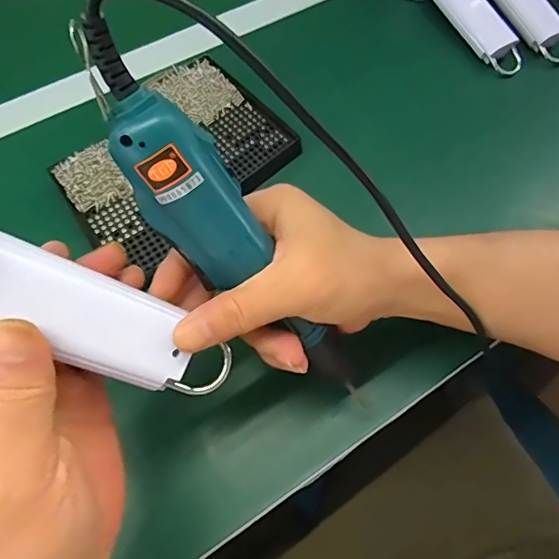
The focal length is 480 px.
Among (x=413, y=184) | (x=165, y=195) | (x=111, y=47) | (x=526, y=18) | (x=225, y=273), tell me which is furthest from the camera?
(x=413, y=184)

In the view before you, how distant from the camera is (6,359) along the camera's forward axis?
0.649 ft

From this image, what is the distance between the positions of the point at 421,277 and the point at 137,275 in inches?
5.84

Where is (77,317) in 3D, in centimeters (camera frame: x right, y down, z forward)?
(-8.8, 1.6, 22.0)

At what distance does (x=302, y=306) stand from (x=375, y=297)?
42 mm

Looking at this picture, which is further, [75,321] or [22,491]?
[75,321]

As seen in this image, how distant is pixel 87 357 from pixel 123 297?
29 mm

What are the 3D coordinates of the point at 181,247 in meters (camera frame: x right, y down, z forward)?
(-0.048, -0.017, 0.241)

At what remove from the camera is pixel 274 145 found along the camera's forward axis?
0.423 meters

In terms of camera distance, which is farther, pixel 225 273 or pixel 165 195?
pixel 225 273

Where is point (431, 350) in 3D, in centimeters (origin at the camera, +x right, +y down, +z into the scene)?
(11.2, 5.1, 34.6)

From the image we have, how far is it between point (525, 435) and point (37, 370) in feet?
3.396

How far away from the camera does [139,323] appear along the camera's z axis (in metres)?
0.231

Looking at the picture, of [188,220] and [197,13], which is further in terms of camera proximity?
[188,220]

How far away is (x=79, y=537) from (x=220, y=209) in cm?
14.8

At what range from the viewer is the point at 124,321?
0.229 metres

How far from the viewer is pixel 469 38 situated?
457 millimetres

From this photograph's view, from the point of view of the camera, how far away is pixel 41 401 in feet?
0.671

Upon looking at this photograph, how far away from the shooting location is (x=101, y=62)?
0.628ft

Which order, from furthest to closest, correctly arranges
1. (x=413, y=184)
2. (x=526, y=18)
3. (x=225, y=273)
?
(x=413, y=184) → (x=526, y=18) → (x=225, y=273)

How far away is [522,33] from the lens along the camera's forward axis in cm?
46.9

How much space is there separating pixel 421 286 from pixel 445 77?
606mm

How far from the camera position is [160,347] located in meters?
0.236
